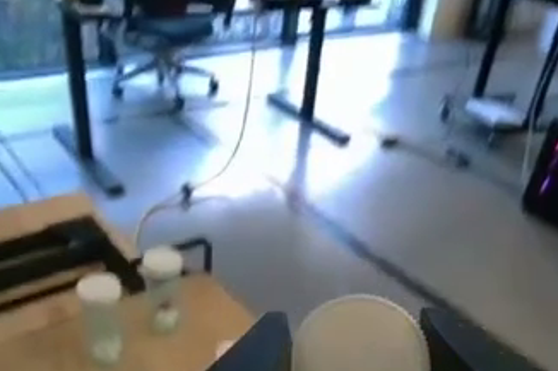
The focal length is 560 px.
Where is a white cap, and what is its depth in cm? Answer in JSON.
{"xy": [98, 288], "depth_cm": 34.9}
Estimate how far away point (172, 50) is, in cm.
361.6
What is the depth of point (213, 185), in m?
2.704
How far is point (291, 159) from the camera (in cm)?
304.4
